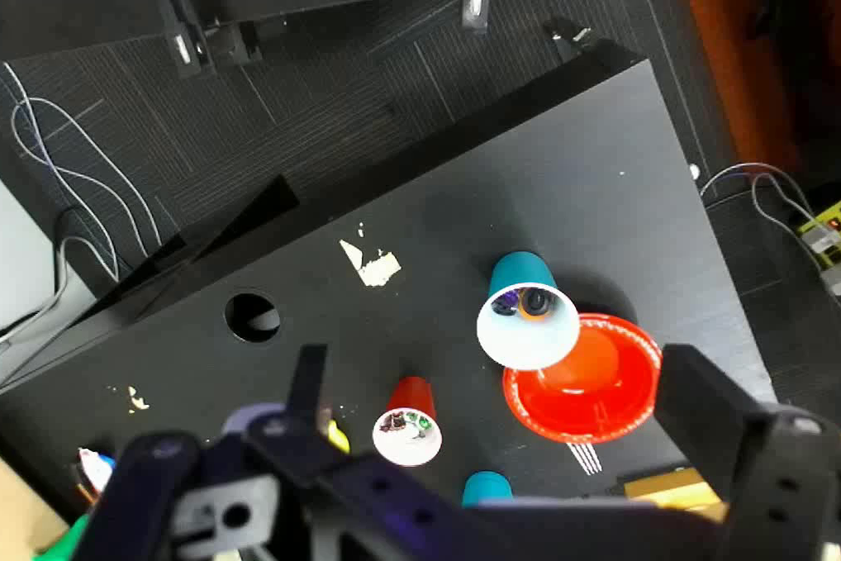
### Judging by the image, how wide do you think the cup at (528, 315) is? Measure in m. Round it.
Roughly 0.10 meters.

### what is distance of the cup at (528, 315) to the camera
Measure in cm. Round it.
Estimated at 65 centimeters.

